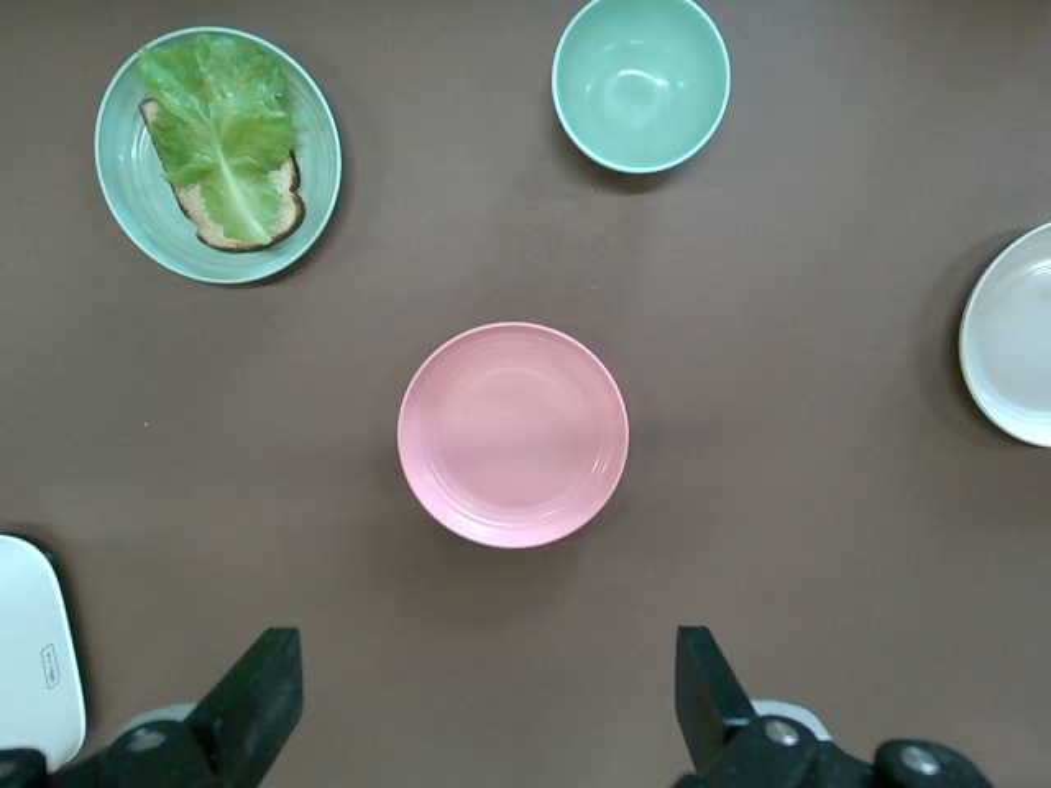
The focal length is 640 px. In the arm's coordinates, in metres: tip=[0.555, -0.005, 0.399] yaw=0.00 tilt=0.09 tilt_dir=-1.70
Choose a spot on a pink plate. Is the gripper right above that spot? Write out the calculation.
Pink plate: at (513, 422)
Where the gripper would land: (524, 391)
Offset right in the picture ≈ -0.010 m
Offset up in the picture ≈ -0.028 m
Picture right, in the arm's axes = (cos(yaw), sin(yaw)) = (cos(0.00), sin(0.00)) = (1.000, 0.000)
Picture up, in the arm's axes = (-sin(yaw), cos(yaw)) = (0.000, 1.000)
Move = offset right × picture right + offset up × picture up = -0.010 × (1.000, 0.000) + (-0.028) × (0.000, 1.000) = (-0.010, -0.028) m
Goal = tip + move = (0.555, -0.005) + (-0.010, -0.028) = (0.545, -0.033) m
Distance to move = √((-0.010)² + (-0.028)²) = 0.030 m
Lined up (within 0.02 m)? 0.030 ≥ 0.02, so no
